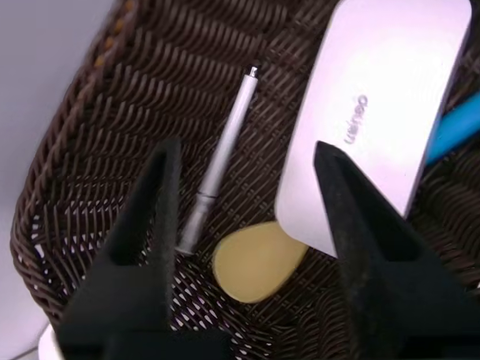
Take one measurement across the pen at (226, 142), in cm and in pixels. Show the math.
Actual span ≈ 13.9 cm
Opposite edges: (183, 254), (256, 68)
Span in pixels = √((256 - 183)² + (254 - 68)²) = 200 px
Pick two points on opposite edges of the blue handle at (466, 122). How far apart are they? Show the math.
Actual span ≈ 1.5 cm
Opposite edges: (456, 107), (474, 134)
Span in pixels = √((474 - 456)² + (134 - 107)²) = 32 px
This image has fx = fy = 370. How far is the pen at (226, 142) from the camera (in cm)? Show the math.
Distance from the camera = focal length × actual span / span in pixels = 370 × 13.9 / 200 = 25.7 cm
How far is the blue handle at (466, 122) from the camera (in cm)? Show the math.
Distance from the camera = focal length × actual span / span in pixels = 370 × 1.5 / 32 = 17.3 cm
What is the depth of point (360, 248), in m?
0.095
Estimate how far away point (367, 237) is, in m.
0.095
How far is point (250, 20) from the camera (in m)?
0.213
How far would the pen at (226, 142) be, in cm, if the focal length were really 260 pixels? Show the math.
Distance from the camera = focal length × actual span / span in pixels = 260 × 13.9 / 200 = 18.1 cm
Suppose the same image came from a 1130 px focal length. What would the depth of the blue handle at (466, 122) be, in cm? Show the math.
Distance from the camera = focal length × actual span / span in pixels = 1130 × 1.5 / 32 = 53.0 cm
